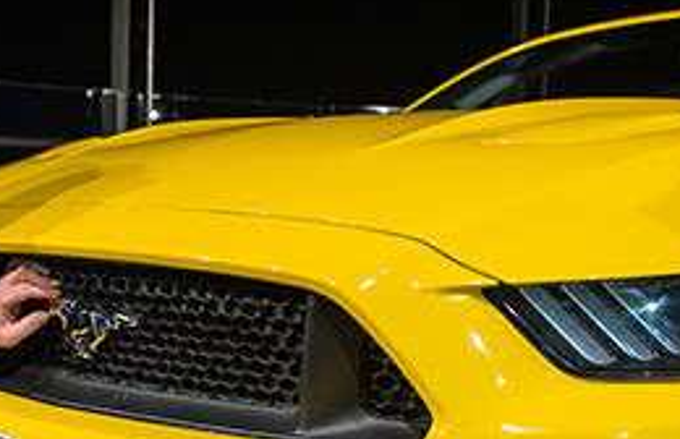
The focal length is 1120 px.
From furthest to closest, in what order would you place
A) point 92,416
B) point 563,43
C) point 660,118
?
point 563,43 > point 660,118 > point 92,416

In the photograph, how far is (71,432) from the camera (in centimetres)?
128

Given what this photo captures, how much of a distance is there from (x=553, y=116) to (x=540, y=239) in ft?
2.08

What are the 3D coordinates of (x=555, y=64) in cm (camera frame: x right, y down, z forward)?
(49, -35, 279)

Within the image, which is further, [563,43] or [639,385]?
[563,43]

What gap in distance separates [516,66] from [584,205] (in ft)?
5.27

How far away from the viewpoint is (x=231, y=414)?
1281 mm

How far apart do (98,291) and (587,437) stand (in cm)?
67

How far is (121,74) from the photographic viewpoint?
639 cm

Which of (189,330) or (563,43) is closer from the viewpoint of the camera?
(189,330)

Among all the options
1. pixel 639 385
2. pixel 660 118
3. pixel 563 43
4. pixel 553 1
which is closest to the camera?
pixel 639 385

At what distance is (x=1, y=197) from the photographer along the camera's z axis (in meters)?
1.70

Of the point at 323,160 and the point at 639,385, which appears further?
the point at 323,160

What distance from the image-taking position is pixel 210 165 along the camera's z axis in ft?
5.09

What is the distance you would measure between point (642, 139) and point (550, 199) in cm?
25

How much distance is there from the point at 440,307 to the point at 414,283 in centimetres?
4

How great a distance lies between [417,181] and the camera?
4.46 ft

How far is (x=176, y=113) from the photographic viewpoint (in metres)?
5.61

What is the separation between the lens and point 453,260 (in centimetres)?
118

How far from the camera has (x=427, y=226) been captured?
123cm

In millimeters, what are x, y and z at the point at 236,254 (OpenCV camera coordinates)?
(-114, 39, 1249)

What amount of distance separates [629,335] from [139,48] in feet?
18.3

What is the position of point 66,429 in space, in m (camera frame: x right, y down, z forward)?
(-0.32, 0.25, 1.29)
